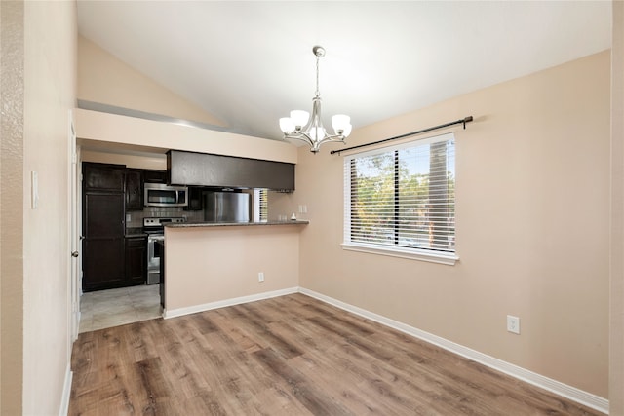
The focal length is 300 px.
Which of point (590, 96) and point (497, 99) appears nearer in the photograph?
point (590, 96)

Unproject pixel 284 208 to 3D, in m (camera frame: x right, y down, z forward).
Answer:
(-0.48, 0.02, 5.16)

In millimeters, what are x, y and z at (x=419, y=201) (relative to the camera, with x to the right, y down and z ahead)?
(1129, -72, 3137)

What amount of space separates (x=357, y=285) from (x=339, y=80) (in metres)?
2.41

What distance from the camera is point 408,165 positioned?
3264mm

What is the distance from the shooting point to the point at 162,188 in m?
5.60

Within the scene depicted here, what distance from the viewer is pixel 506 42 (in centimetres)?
214

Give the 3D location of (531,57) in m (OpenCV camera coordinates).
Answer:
(1.60, -1.10, 2.18)

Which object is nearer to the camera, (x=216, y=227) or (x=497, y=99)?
(x=497, y=99)

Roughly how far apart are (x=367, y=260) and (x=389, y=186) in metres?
0.93

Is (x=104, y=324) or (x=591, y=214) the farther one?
(x=104, y=324)

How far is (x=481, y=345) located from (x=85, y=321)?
13.9ft

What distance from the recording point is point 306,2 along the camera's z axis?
7.45 feet

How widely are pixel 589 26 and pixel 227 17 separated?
2.65 m

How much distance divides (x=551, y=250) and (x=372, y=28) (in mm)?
2144

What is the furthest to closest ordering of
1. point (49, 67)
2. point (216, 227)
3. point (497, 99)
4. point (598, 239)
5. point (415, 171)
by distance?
point (216, 227) > point (415, 171) > point (497, 99) > point (598, 239) > point (49, 67)

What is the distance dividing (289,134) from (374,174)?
1579mm

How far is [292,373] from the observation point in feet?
7.89

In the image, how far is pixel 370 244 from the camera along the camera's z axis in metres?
3.70

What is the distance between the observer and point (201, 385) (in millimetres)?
2246

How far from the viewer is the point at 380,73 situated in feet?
9.12

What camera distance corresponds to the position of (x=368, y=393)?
216 cm

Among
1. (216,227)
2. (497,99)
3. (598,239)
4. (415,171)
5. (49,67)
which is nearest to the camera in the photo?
(49,67)
